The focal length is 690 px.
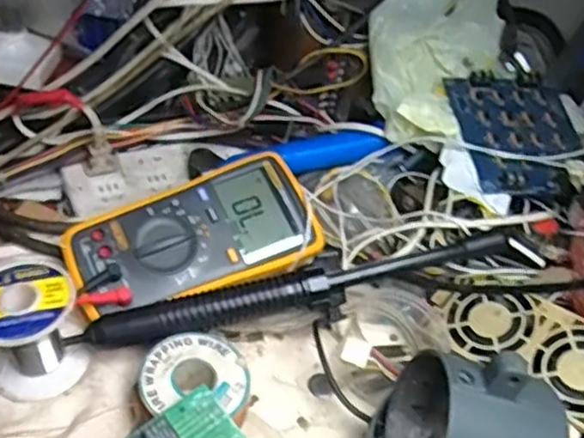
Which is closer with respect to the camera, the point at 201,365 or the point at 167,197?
the point at 201,365

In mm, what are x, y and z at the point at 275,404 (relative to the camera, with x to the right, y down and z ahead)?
(-11, 123, 457)

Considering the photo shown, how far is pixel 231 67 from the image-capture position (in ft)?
2.313

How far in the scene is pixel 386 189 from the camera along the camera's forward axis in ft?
1.910

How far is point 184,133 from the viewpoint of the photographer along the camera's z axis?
616mm

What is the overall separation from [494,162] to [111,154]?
0.316 metres

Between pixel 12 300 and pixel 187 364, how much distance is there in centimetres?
11.5

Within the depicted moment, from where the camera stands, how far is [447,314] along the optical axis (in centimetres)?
49.1

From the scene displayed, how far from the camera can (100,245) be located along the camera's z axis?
47.9 centimetres

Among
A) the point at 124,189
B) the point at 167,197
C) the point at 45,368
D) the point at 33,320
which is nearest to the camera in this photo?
the point at 33,320

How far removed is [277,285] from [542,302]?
18.0 cm

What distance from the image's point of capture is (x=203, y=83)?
0.627 meters

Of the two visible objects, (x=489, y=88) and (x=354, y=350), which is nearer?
(x=354, y=350)

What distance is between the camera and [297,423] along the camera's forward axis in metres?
0.450

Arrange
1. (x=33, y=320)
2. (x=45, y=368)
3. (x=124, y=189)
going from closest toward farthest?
(x=33, y=320)
(x=45, y=368)
(x=124, y=189)

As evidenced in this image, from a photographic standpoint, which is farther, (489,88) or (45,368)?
(489,88)

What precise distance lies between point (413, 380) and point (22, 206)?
0.343 m

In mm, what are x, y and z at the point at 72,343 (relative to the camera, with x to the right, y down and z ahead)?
(-146, 83, 451)

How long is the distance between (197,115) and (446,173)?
0.740 feet

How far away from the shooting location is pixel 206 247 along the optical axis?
19.21 inches

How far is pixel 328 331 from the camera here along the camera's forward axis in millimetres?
491

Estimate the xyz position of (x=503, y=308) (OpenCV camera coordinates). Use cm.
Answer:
(14.5, 6.2, 47.9)

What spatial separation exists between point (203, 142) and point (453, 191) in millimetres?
227
